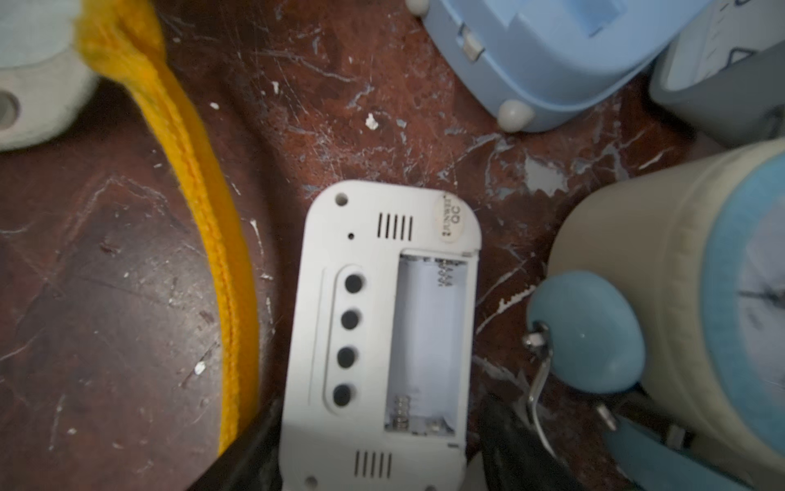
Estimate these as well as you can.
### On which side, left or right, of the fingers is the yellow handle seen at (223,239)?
Left.

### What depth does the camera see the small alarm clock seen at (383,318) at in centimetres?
~8.2 centimeters.

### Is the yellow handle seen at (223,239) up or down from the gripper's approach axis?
Up.

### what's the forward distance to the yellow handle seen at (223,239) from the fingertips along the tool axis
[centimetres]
~1.2 centimeters.

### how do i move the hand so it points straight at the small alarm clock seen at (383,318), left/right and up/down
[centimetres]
0.1 centimeters left, then 3.4 centimeters up.

